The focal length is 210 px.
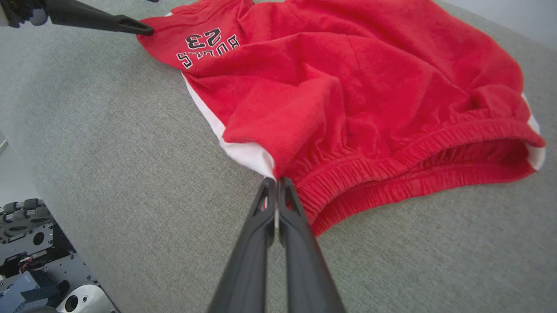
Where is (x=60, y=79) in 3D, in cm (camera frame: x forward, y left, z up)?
(24.5, 25.8, 9.1)

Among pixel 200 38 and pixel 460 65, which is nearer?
pixel 460 65

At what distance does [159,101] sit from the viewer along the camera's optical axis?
207mm

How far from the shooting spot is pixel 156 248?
0.566 feet

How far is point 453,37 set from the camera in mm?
167

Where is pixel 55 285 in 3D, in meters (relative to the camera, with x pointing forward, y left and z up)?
(0.343, 0.379, -0.224)

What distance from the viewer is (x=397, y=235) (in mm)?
151

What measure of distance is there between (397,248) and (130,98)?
27.1 cm

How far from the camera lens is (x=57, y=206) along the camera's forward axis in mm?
205

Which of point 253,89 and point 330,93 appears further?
point 253,89

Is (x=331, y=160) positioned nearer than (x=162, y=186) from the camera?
Yes

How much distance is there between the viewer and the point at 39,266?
0.358 m

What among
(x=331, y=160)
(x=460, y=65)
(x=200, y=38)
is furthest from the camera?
(x=200, y=38)

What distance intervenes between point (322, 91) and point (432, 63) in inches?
3.86

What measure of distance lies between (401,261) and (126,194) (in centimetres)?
22.7

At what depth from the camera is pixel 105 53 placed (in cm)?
24.3

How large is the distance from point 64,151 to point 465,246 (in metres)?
0.366

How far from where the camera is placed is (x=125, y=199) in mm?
188

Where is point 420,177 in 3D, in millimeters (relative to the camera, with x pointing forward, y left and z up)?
(149, -100, -16)

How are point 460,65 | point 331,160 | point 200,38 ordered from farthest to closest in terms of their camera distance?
1. point 200,38
2. point 460,65
3. point 331,160

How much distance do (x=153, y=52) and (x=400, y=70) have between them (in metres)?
0.226

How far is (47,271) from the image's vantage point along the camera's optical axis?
357 millimetres

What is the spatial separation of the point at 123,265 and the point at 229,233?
0.098 m
